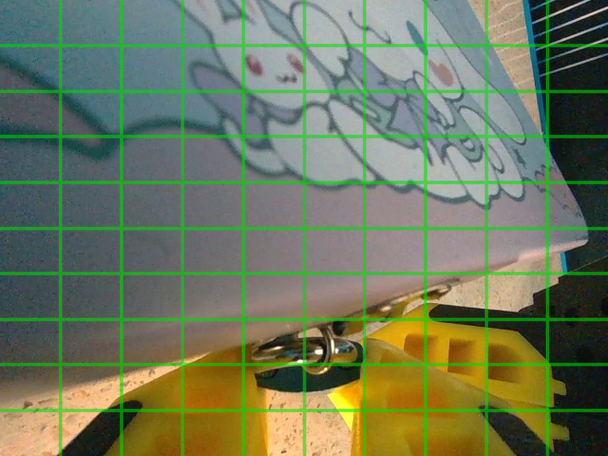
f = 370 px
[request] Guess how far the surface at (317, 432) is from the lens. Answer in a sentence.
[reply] The distance between the camera and the surface at (317, 432) comes out to 0.175 m.
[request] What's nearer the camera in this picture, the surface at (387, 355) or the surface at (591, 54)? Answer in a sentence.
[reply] Checking the surface at (387, 355) against the surface at (591, 54), the one with less depth is the surface at (387, 355).
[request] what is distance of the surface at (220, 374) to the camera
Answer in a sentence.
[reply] From the viewpoint of this photo, the surface at (220, 374) is 0.073 m away.
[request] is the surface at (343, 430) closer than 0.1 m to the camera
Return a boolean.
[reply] false
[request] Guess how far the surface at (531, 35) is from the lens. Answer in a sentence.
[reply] Seen from the camera, the surface at (531, 35) lies at a depth of 0.515 m.
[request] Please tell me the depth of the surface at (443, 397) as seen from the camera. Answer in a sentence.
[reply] In camera coordinates, the surface at (443, 397) has a depth of 0.067 m.
